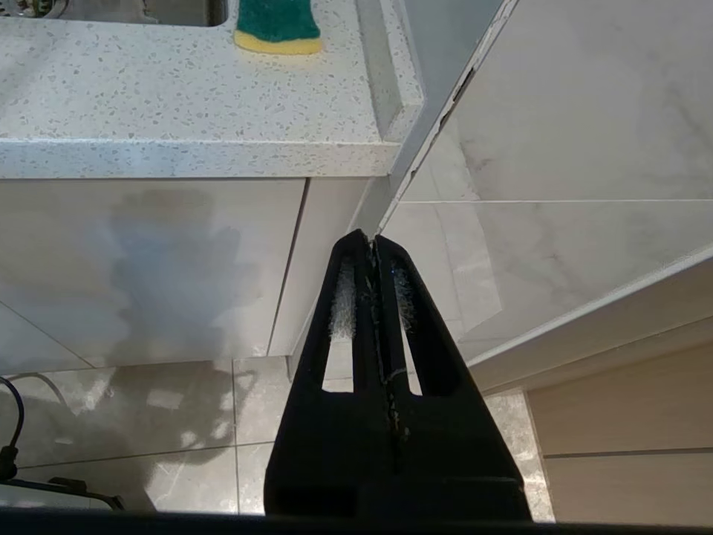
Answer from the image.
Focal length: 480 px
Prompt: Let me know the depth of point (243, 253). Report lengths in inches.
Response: 20.6

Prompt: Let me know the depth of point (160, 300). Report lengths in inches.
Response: 24.9

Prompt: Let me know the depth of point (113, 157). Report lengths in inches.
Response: 11.8

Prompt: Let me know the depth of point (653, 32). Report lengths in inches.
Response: 9.7

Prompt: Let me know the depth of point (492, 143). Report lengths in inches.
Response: 12.3

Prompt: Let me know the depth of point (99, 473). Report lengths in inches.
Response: 38.1

